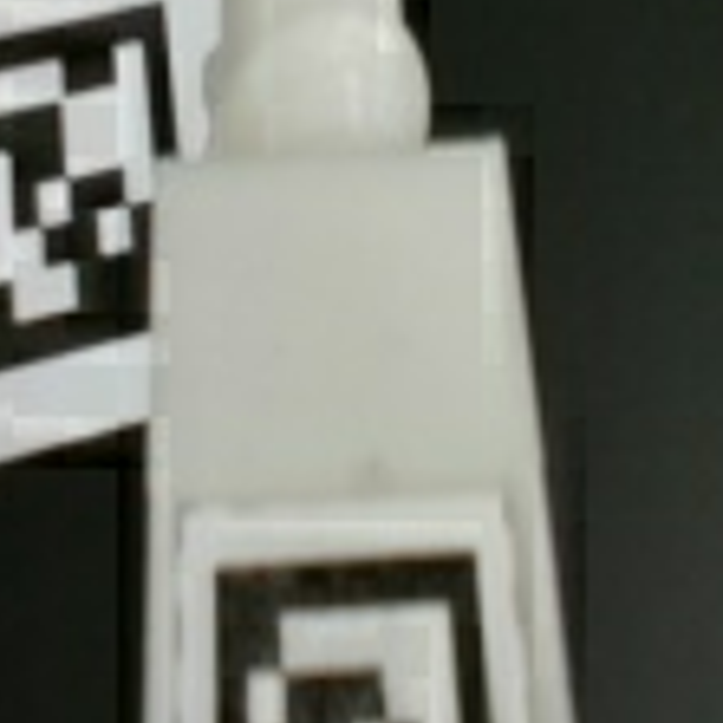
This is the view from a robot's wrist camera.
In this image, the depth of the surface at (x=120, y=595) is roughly 18.8 cm.
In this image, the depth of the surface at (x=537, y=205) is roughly 22.1 cm.
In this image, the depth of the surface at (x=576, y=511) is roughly 20.2 cm.
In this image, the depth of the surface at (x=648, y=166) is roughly 22.7 cm.
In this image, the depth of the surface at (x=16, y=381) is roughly 19.8 cm.
